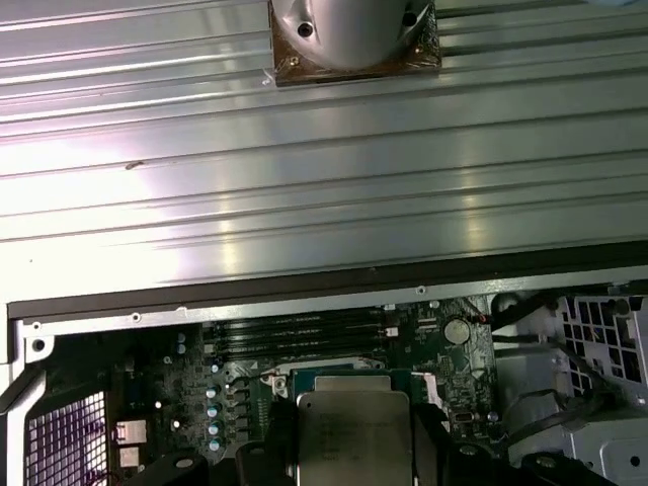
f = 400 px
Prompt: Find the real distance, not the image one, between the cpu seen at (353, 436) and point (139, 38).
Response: ~42.9 cm.

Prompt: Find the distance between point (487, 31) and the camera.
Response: ~39.0 cm.

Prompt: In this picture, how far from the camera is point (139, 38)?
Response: ~40.4 cm.

